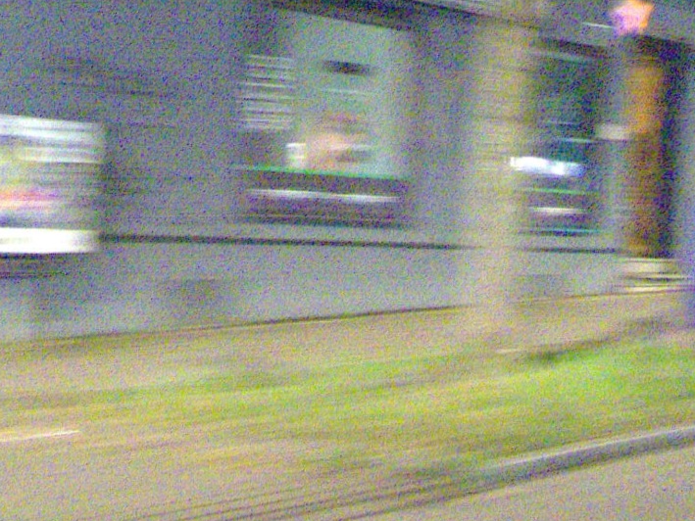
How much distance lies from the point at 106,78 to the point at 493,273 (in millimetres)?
3682

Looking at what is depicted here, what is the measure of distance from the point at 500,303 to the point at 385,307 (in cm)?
335

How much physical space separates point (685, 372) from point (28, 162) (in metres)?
5.06

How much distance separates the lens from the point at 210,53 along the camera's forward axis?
878 centimetres

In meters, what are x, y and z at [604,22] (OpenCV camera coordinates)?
(3.19, -2.90, 12.40)

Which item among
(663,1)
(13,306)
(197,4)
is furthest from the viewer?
(663,1)

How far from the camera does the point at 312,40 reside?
32.8 feet

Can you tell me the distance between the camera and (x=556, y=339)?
845cm

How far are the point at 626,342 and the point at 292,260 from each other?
3.14 metres

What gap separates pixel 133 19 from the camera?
8232 mm

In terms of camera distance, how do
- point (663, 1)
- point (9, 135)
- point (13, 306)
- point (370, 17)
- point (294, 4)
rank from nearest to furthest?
point (9, 135)
point (13, 306)
point (294, 4)
point (370, 17)
point (663, 1)

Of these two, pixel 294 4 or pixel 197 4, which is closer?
pixel 197 4

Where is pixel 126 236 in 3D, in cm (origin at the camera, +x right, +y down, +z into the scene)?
(-195, -20, 835)

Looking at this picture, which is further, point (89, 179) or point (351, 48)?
point (351, 48)

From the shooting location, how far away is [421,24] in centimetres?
1040

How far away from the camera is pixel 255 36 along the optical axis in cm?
916

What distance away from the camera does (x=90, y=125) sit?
8058mm

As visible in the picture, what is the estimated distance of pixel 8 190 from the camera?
7.18 m

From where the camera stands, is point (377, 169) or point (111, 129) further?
point (377, 169)

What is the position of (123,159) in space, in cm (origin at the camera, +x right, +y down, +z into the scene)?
(-198, -85, 829)

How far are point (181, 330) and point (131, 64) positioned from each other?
2325 millimetres

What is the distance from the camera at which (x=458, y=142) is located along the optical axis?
10.9 m

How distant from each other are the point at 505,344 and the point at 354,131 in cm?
392
